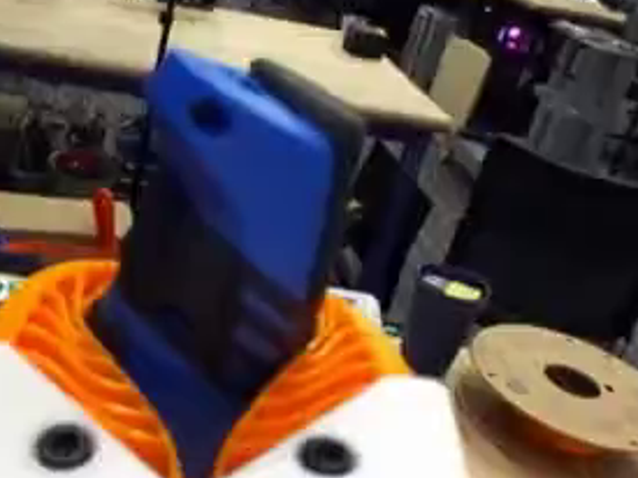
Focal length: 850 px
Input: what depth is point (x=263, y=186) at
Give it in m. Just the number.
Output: 0.16
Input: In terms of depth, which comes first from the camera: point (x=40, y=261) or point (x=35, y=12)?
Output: point (x=40, y=261)
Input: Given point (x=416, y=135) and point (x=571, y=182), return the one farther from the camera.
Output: point (x=416, y=135)
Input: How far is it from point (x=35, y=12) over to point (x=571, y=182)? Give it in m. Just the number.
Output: 1.56
